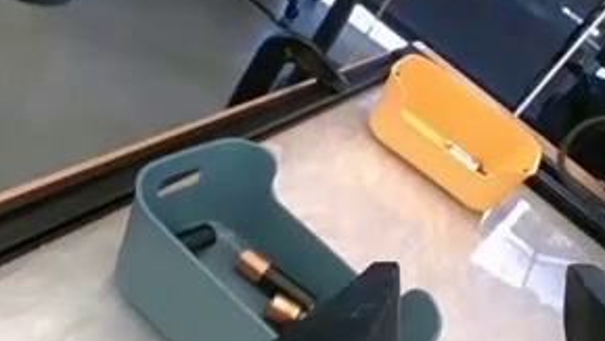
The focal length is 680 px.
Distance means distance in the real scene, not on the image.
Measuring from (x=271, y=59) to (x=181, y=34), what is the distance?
1.803m

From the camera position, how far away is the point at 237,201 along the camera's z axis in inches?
15.48

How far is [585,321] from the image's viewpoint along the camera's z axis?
0.290 feet

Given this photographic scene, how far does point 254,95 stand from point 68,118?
1241 millimetres

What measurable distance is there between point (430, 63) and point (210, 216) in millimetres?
321

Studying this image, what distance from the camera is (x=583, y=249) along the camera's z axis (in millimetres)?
627

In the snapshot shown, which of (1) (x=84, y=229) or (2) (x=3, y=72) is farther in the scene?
(2) (x=3, y=72)

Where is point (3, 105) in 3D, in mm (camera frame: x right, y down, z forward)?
(-677, -149, 1672)

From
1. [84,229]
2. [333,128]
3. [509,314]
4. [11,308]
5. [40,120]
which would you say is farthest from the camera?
[40,120]

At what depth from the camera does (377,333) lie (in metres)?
0.077

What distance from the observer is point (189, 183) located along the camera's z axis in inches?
14.48

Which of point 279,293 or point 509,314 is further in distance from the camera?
point 509,314

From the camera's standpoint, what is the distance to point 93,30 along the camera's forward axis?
2088 millimetres

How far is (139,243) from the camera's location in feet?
1.047

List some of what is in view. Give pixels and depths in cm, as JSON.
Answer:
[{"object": "blue bin", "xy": [222, 237], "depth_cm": 39.7}]

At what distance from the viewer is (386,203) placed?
52.4 centimetres

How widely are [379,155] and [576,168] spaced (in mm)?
305

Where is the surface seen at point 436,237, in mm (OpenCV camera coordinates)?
(105, 52, 520)
